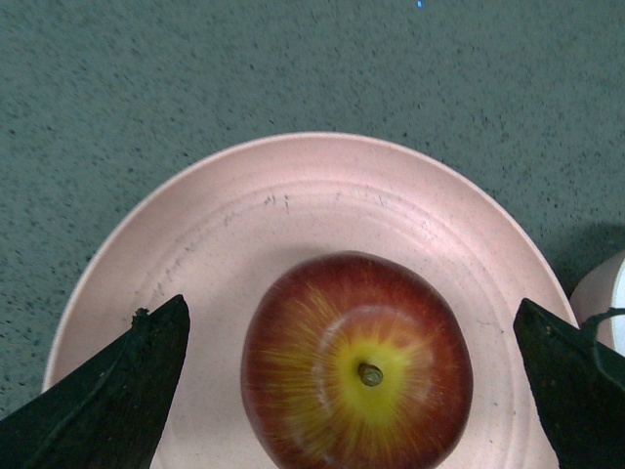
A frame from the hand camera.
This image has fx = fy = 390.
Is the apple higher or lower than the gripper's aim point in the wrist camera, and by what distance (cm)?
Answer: Down 2.1 cm.
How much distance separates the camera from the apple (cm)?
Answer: Around 11.0 cm.
